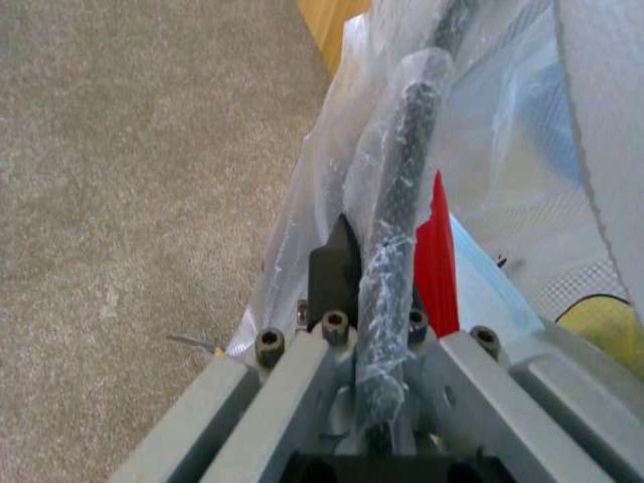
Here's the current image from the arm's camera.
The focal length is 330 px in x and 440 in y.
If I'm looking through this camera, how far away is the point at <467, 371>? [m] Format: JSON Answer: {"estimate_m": 0.08}
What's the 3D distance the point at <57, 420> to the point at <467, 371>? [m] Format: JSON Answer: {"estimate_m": 0.38}
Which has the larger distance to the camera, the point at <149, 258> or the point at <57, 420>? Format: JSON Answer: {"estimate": "point at <149, 258>"}
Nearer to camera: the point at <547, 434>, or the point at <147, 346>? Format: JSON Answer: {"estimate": "point at <547, 434>"}
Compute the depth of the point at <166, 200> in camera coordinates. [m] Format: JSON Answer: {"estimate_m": 0.41}
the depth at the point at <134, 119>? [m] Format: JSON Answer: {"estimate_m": 0.43}
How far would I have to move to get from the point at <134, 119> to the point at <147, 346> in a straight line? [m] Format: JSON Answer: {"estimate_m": 0.23}
